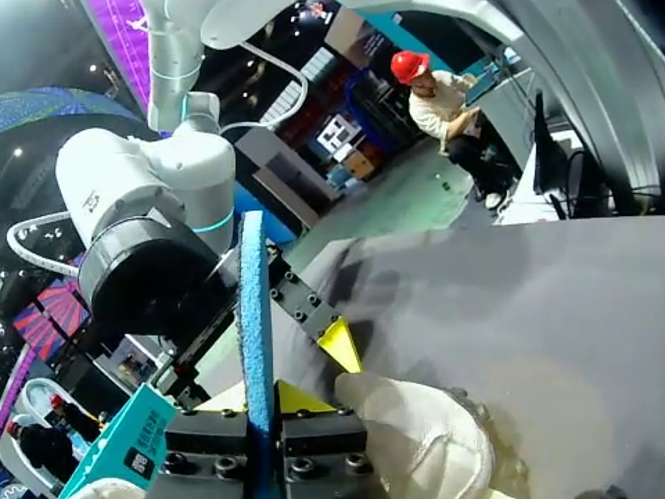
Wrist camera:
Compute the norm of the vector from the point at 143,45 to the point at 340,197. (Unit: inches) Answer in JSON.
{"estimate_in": 191.2}
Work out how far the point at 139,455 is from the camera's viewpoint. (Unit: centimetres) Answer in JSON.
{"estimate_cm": 32.9}
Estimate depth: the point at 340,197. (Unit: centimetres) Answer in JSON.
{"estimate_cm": 576.5}
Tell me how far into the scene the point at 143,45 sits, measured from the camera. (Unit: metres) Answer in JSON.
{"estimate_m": 3.454}
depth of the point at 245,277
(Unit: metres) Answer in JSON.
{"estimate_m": 0.087}
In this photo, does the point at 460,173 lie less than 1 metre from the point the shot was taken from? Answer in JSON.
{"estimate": false}
